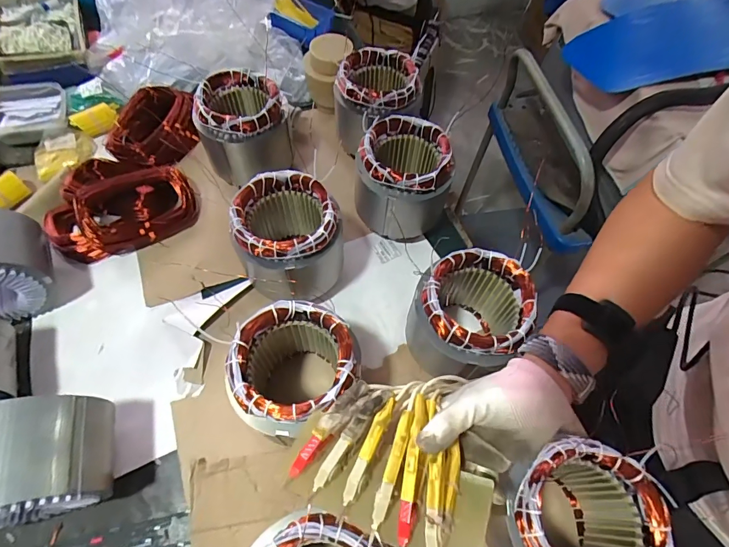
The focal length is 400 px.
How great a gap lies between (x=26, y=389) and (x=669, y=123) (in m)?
1.127

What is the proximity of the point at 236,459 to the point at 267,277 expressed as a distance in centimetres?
25.1

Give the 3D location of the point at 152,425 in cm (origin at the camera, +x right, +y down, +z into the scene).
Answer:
(-29.6, 21.3, 56.4)

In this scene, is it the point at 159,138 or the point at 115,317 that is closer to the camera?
the point at 115,317

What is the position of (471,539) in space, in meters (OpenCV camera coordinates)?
(0.084, 0.208, 0.317)

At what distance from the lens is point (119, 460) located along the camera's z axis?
53.2cm

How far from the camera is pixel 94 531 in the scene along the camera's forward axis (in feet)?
1.651

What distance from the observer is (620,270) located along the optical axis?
380 millimetres

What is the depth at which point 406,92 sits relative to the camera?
68.8 centimetres

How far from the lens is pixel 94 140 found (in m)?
0.829

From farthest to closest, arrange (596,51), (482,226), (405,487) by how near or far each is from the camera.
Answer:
(482,226) > (596,51) > (405,487)

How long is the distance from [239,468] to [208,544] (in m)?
0.089

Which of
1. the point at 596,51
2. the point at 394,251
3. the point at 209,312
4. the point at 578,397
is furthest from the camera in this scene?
the point at 596,51

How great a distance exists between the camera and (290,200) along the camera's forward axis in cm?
61.6

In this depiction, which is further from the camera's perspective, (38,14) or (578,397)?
(38,14)

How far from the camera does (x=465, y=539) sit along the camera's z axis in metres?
0.317

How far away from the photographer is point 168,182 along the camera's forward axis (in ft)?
2.379

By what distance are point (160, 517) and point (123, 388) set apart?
185mm

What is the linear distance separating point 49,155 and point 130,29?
37.8 cm

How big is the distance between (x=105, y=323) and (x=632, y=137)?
100.2 centimetres

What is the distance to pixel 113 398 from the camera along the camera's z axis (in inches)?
22.83

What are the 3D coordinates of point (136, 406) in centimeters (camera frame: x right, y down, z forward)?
(-32.4, 18.9, 57.3)
